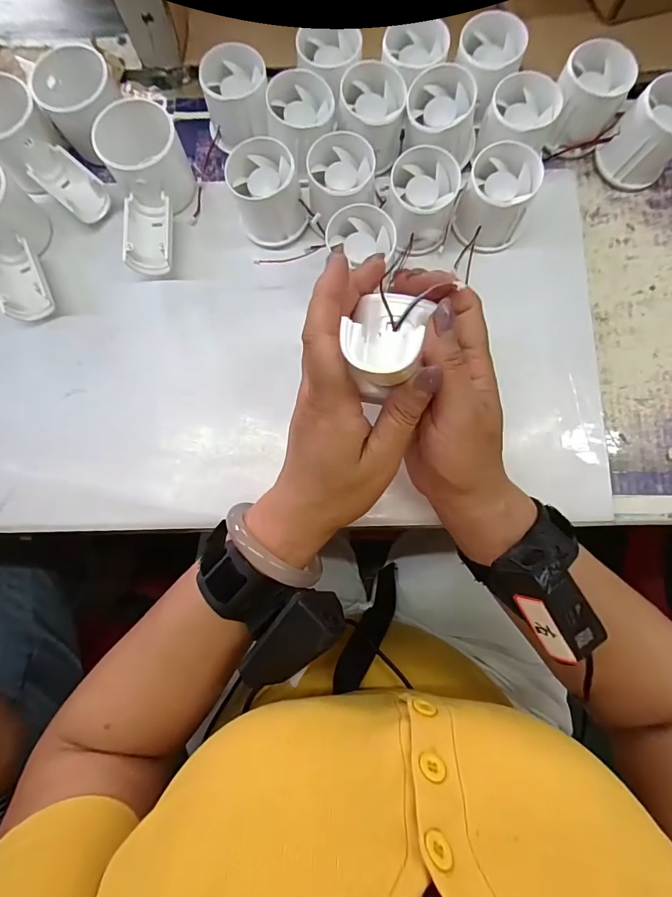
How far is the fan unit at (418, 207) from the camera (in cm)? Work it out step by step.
Opposite edges: (444, 149), (413, 256)
Actual size ~ 8.6 cm
Size in the image = sqrt((444 - 413)**2 + (256 - 149)**2) = 111 px
Focal length ~ 420 px
Depth = focal length * actual size / size in the image = 420 * 8.6 / 111 = 32.5 cm
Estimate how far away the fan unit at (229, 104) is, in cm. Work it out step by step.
Opposite edges: (223, 43), (244, 140)
Actual size ~ 8.3 cm
Size in the image = sqrt((244 - 223)**2 + (140 - 43)**2) = 99 px
Depth = focal length * actual size / size in the image = 420 * 8.3 / 99 = 35.2 cm
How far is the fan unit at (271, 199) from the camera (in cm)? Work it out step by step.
Opposite edges: (251, 138), (280, 249)
Actual size ~ 8.9 cm
Size in the image = sqrt((280 - 251)**2 + (249 - 138)**2) = 115 px
Depth = focal length * actual size / size in the image = 420 * 8.9 / 115 = 32.5 cm
